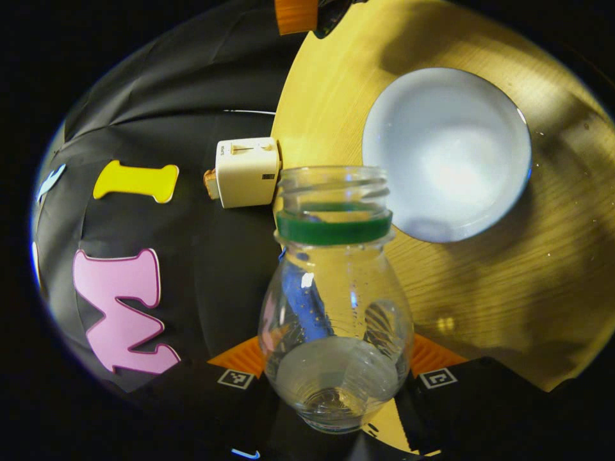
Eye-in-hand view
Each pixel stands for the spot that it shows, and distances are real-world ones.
> Pixel [377, 312] and pixel [399, 336]: distance?
Around 0.019 metres
> Between pixel [320, 283] and pixel [322, 150], what's the distance?
Around 0.260 metres
> Does pixel [322, 150] appear deeper in the image than pixel [261, 196]? Reply YES or NO.
NO
> Distance from camera: which is greater, pixel [320, 283] or pixel [303, 96]?
Pixel [303, 96]
> Is it more than 0.1 metres from the camera to pixel [399, 336]? Reply YES or NO.
NO
> nearer the camera? pixel [377, 312] or pixel [445, 299]
Pixel [377, 312]
> Between pixel [303, 96] and pixel [261, 196], what's the distance?
Around 0.295 metres
